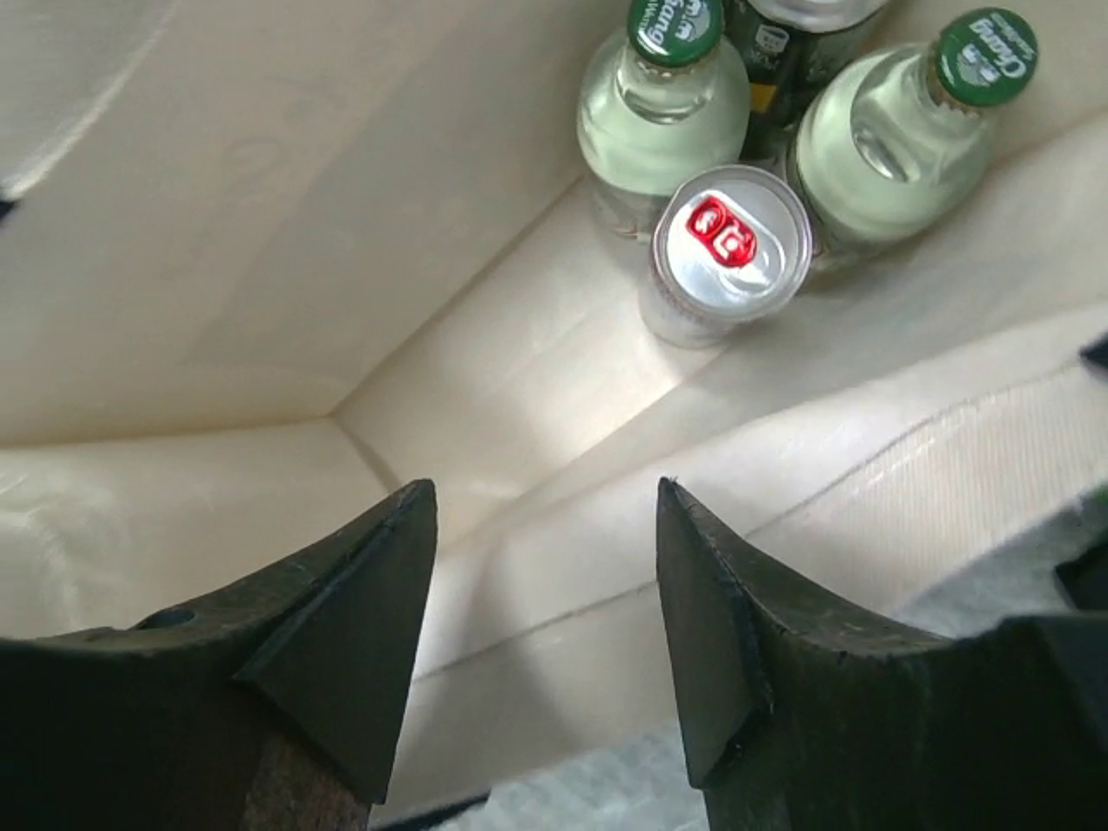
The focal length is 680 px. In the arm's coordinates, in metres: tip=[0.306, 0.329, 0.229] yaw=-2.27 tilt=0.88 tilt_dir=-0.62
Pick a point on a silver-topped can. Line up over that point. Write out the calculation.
Silver-topped can: pixel (733, 234)
Where the gripper would land: (596, 449)
Error right in the image ≈ 0.051 m
Error up in the image ≈ 0.077 m
Image right, in the arm's axes = (cos(yaw), sin(yaw)) = (cos(-2.27), sin(-2.27)) = (-0.644, -0.765)
Image up, in the arm's axes = (-sin(yaw), cos(yaw)) = (0.765, -0.644)
Move = error right * image right + error up * image up = 0.051 * (-0.644, -0.765) + 0.077 * (0.765, -0.644) = (0.026, -0.089) m
Target = tip + move = (0.306, 0.329) + (0.026, -0.089) = (0.332, 0.240) m
Length of the move = sqrt(0.026^2 + (-0.089)^2) = 0.093 m
Lined up before moving (within 0.02 m)? 0.093 >= 0.02, so no
